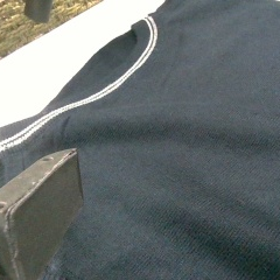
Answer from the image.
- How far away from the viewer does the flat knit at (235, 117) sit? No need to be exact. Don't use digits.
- eighteen centimetres
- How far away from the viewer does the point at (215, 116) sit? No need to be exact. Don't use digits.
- nineteen centimetres
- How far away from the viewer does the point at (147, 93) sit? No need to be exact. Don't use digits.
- twenty-two centimetres
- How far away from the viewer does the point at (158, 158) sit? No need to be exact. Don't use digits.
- eighteen centimetres
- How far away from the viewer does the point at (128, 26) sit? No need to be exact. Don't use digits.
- thirty-one centimetres
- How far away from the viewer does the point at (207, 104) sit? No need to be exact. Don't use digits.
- twenty centimetres
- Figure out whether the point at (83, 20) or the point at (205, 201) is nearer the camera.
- the point at (205, 201)
